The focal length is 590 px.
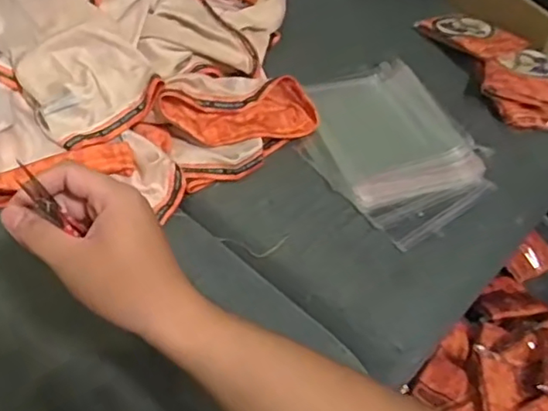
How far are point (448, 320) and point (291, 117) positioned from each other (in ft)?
0.94

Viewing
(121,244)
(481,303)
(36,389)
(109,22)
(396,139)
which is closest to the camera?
(121,244)

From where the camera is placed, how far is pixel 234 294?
56.5 cm

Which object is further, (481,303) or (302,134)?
(481,303)

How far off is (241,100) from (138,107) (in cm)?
12.6

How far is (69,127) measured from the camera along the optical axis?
0.61m

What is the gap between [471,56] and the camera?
2.759 ft

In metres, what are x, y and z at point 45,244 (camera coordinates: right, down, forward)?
(-0.137, 0.023, 0.344)

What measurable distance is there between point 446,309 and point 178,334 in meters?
0.35

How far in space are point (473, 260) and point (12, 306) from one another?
0.47 metres

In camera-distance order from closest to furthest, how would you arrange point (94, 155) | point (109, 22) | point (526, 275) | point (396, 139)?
1. point (94, 155)
2. point (109, 22)
3. point (396, 139)
4. point (526, 275)

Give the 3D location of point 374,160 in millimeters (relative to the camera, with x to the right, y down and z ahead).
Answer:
(134, -61, 821)

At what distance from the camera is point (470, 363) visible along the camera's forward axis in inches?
35.00

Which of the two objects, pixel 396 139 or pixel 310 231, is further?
pixel 396 139

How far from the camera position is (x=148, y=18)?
2.257ft

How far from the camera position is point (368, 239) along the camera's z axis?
61.9 cm

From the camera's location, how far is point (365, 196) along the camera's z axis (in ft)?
2.14

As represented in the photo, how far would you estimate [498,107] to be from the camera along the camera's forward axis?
0.77 meters

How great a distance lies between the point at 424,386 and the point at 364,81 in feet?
1.41

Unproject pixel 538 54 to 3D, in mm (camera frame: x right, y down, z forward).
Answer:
(347, -200, 821)

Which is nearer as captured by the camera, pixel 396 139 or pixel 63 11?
pixel 63 11

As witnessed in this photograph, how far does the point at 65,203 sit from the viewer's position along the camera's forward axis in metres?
0.38

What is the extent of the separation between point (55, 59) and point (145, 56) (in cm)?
10.2
